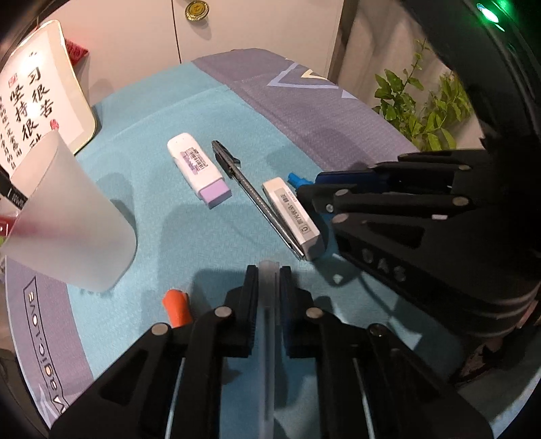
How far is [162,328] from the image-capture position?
0.207 feet

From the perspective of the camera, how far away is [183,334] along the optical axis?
0.215 feet

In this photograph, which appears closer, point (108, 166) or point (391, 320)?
point (391, 320)

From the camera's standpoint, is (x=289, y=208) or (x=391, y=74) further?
(x=391, y=74)

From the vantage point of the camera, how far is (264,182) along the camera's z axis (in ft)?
0.49

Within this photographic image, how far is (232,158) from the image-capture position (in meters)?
0.16

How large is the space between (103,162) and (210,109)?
5.39 inches

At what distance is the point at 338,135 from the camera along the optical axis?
0.20 metres

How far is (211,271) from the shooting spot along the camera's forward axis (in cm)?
12.5

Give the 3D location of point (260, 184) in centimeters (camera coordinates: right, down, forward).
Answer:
(-0.9, -2.8, 15.9)

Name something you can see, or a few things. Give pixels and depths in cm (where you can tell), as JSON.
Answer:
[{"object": "clear frosted pen", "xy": [269, 304]}, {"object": "orange marker", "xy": [176, 305], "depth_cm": 10.4}, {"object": "frosted cup", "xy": [70, 230]}, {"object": "white eraser", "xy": [292, 216], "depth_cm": 13.6}, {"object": "white-and-lilac eraser", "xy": [200, 168], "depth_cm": 14.4}, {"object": "black pen", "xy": [252, 190], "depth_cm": 14.9}]

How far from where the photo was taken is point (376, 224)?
6.9 cm

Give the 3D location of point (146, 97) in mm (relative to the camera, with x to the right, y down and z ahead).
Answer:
(-187, -183, 227)

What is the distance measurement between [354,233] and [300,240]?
5.9 centimetres

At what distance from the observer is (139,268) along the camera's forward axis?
0.12m

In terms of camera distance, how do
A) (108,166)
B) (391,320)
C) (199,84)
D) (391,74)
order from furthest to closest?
1. (391,74)
2. (199,84)
3. (108,166)
4. (391,320)

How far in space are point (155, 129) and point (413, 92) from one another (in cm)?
59.9

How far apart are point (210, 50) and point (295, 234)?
58.1cm
